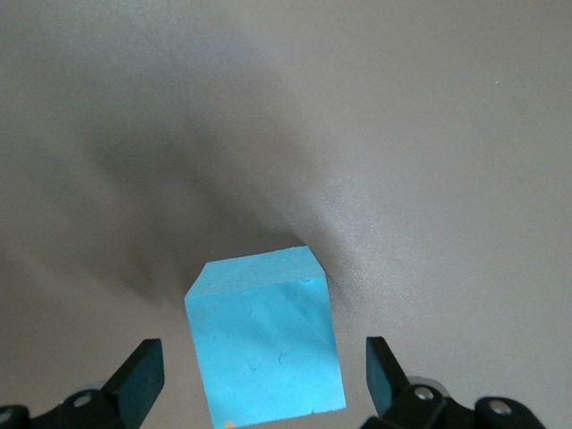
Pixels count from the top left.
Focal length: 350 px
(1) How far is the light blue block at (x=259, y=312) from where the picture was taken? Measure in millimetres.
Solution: From the viewpoint of this photo, the light blue block at (x=259, y=312) is 142 mm away.
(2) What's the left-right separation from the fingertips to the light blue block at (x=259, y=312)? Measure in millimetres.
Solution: I need to move sideways to line up with the light blue block at (x=259, y=312), and the move is 1 mm left.
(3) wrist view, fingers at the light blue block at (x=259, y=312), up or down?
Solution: To aim directly at the light blue block at (x=259, y=312), the end effector must shift, in its own camera frame, up.
